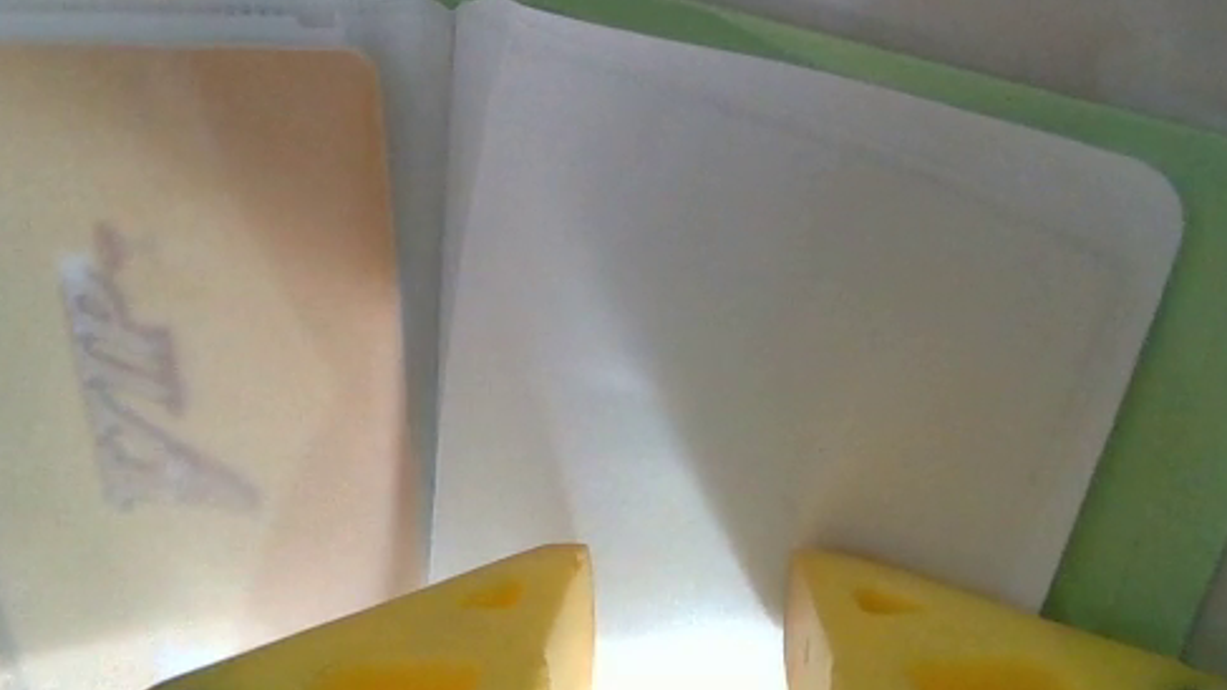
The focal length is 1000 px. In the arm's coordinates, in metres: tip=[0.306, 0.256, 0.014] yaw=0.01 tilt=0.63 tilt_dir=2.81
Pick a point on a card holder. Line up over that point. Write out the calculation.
Card holder: at (1203, 366)
Spot straight below the gripper: (726, 576)
Gap right in the picture ≈ 0.038 m
Gap up in the picture ≈ 0.031 m
Picture right, in the arm's axes = (cos(yaw), sin(yaw)) = (cos(0.01), sin(0.01)) = (1.000, 0.010)
Picture up, in the arm's axes = (-sin(yaw), cos(yaw)) = (-0.010, 1.000)
Move = gap right * picture right + gap up * picture up = 0.038 * (1.000, 0.010) + 0.031 * (-0.010, 1.000) = (0.038, 0.031) m
New position = tip + move = (0.306, 0.256) + (0.038, 0.031) = (0.344, 0.287) m
Distance to move = sqrt(0.038^2 + 0.031^2) = 0.049 m
Lined up before the move (within 0.02 m)? 0.049 >= 0.02, so no
